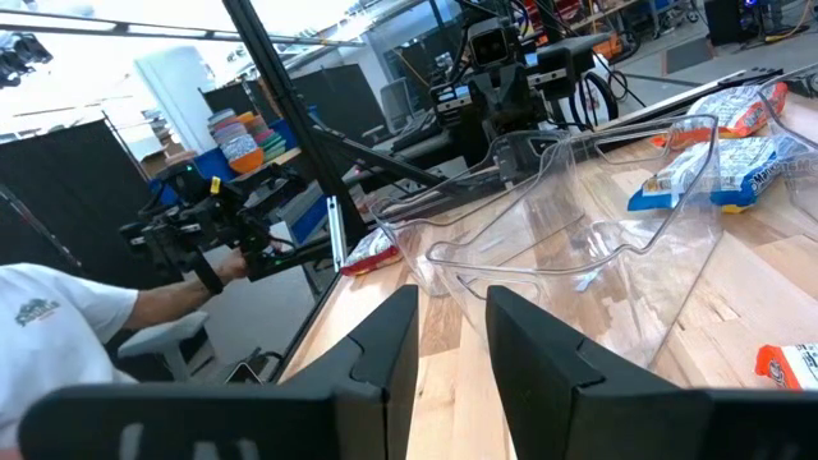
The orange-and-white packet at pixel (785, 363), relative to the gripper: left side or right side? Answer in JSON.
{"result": "right"}
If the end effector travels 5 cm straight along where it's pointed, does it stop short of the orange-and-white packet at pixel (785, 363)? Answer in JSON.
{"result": true}
